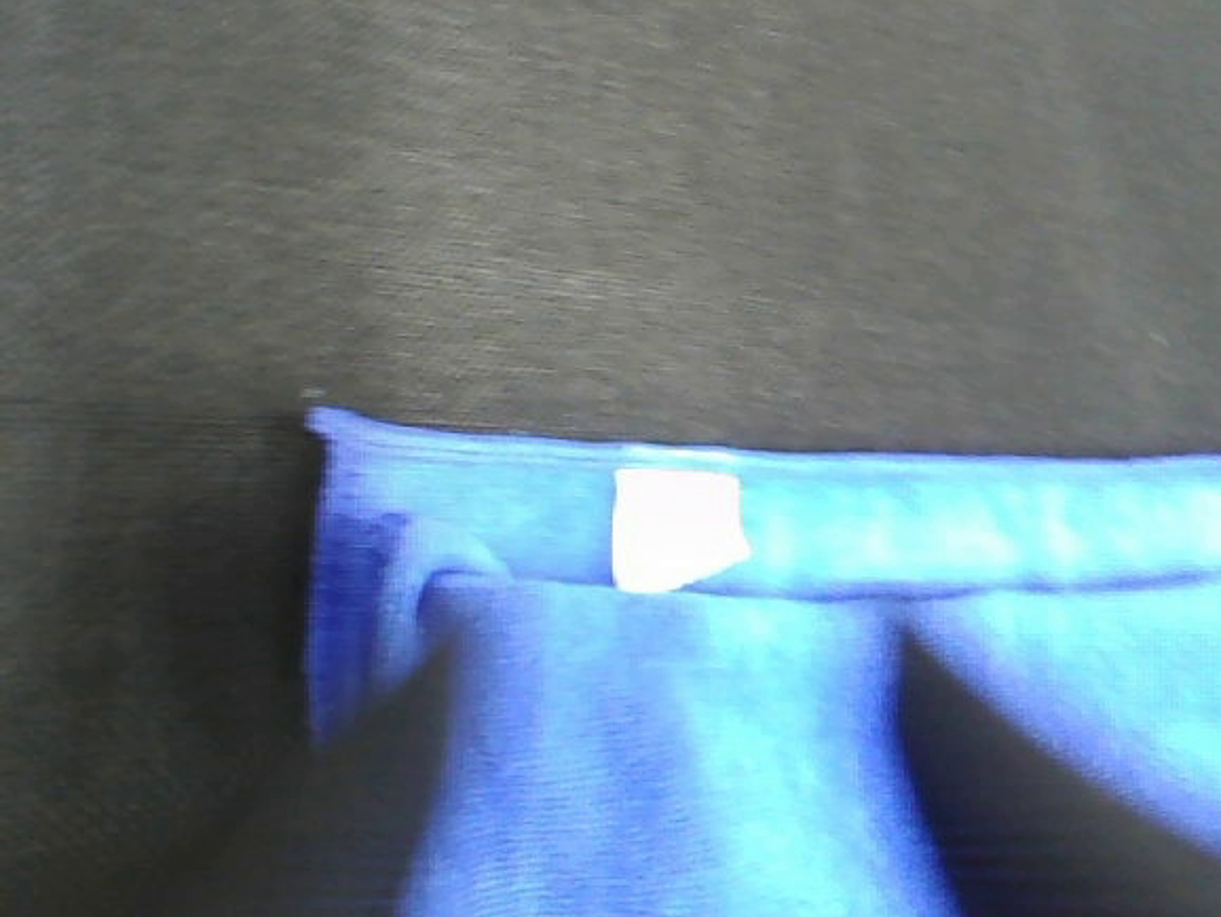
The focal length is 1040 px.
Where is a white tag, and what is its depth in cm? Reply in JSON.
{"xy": [677, 527], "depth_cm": 20.3}
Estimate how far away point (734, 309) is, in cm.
22.7
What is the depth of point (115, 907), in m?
0.062
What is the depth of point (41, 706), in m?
0.146
